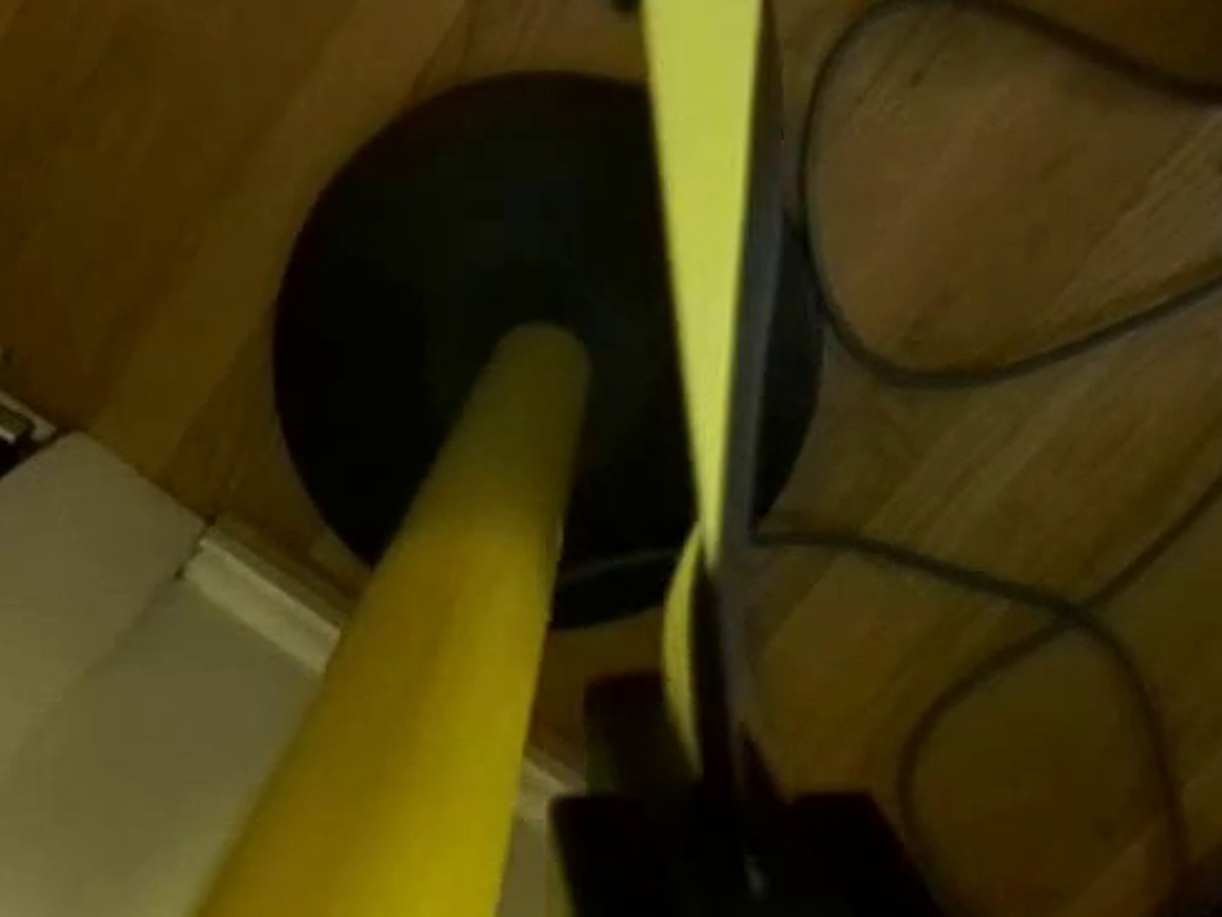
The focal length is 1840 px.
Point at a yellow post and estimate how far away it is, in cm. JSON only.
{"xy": [366, 860], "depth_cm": 35.1}
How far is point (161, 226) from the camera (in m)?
1.187
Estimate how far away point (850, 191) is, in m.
1.131
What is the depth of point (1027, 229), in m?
1.125
